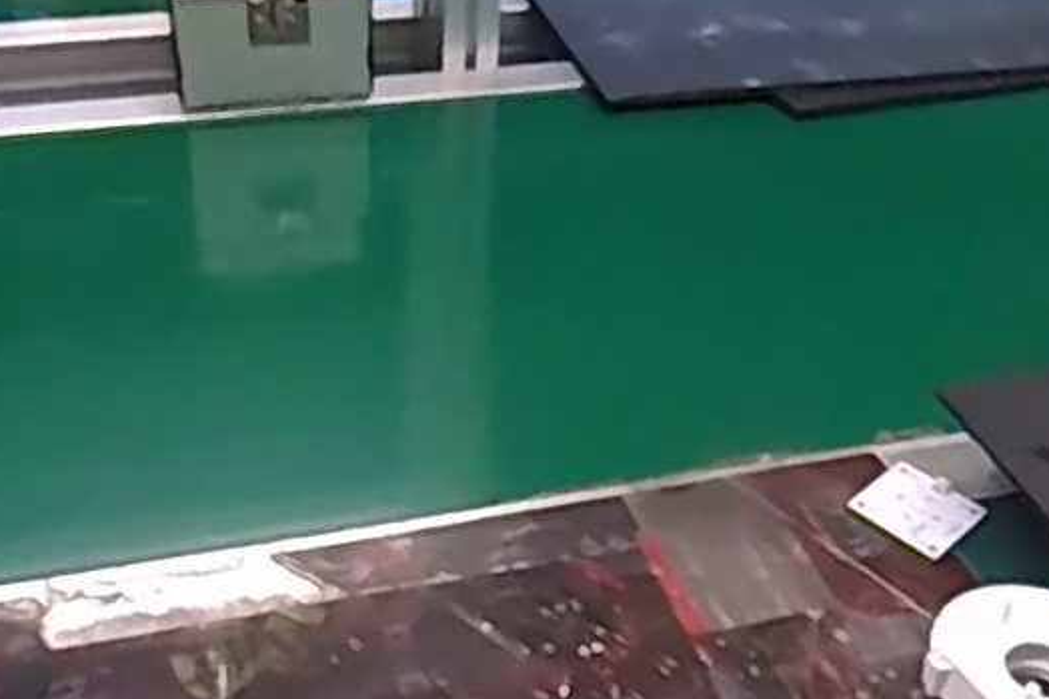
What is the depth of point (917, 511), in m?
0.54
